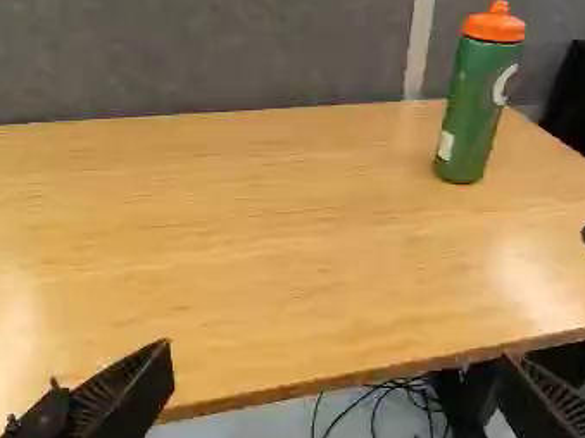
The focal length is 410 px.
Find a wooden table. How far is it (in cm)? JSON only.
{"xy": [197, 230], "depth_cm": 49.1}
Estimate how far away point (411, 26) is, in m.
0.792
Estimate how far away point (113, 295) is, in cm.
40.4
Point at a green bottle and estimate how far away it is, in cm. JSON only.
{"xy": [478, 104], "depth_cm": 51.2}
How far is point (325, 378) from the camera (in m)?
0.339
